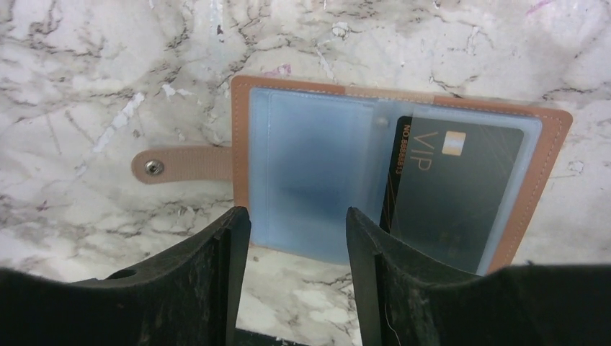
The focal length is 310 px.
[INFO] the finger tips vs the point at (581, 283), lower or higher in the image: Higher
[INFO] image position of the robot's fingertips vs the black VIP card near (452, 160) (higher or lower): Lower
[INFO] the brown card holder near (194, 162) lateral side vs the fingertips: Left
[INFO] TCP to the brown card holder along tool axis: 4.7 centimetres
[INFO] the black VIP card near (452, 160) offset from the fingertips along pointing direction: 2.5 centimetres
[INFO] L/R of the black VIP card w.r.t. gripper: Right
